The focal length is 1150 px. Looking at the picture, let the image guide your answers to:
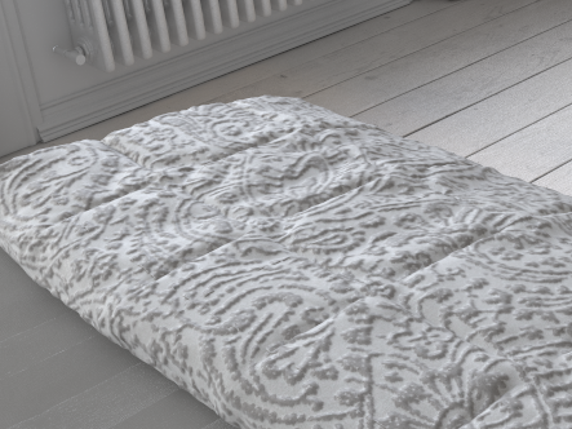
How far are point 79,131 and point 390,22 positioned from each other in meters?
0.90

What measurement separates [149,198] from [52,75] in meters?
1.73

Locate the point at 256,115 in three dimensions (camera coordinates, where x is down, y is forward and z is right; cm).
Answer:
(-10, 112, -3)

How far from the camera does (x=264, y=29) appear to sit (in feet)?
9.58

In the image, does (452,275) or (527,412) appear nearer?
(527,412)

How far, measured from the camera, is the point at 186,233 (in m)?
0.90

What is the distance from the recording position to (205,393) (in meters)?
0.75

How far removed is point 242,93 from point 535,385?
212cm

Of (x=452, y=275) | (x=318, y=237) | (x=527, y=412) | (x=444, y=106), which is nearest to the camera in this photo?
(x=527, y=412)

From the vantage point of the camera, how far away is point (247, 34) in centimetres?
289

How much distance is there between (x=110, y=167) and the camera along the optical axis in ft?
3.39

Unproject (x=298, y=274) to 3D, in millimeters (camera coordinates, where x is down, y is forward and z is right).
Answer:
(42, 814, 10)

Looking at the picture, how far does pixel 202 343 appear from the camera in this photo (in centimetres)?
76

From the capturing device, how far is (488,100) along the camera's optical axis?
2517 millimetres

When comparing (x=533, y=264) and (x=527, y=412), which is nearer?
(x=527, y=412)

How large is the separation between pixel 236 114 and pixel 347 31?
77.0 inches

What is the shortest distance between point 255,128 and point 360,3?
81.7 inches

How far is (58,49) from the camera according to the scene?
2.58 meters

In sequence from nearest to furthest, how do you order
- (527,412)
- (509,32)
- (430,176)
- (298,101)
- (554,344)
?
(527,412) < (554,344) < (430,176) < (298,101) < (509,32)

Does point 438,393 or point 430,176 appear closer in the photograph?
point 438,393

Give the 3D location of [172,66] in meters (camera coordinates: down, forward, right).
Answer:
(-0.35, 2.79, -0.27)

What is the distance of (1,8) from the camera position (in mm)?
2465

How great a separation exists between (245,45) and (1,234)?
1.96m
